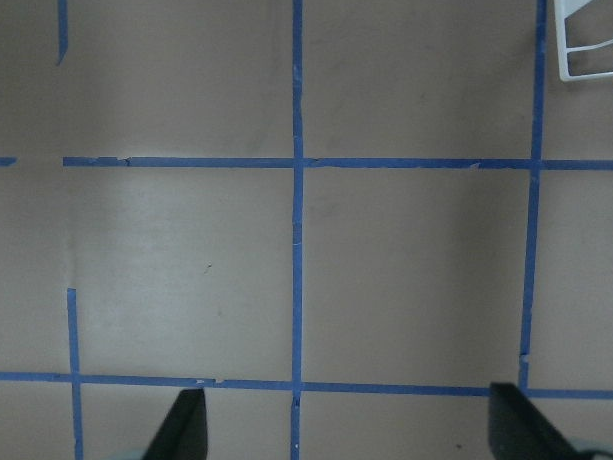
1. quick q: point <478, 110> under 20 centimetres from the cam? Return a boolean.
false
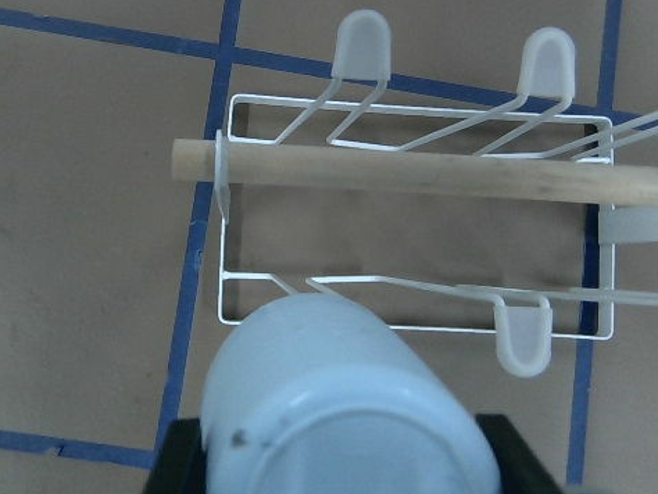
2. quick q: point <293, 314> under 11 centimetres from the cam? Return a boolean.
false
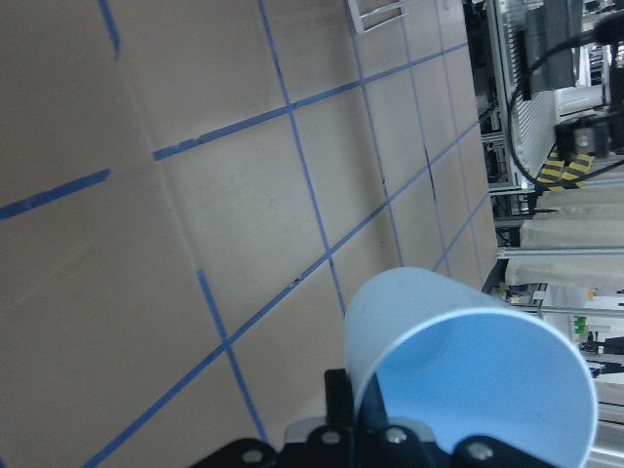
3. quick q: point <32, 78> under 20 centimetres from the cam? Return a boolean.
false
